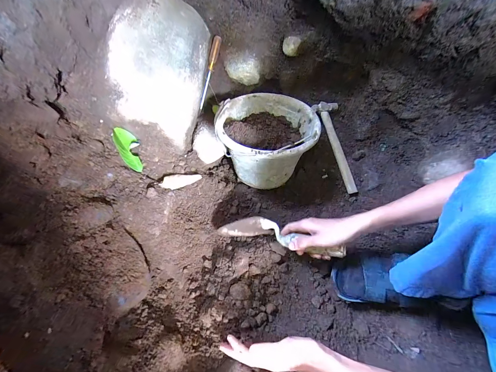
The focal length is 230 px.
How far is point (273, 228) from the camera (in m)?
0.474
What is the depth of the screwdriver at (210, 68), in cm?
62.9
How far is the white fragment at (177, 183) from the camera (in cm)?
56.5
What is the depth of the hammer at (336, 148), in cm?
60.2
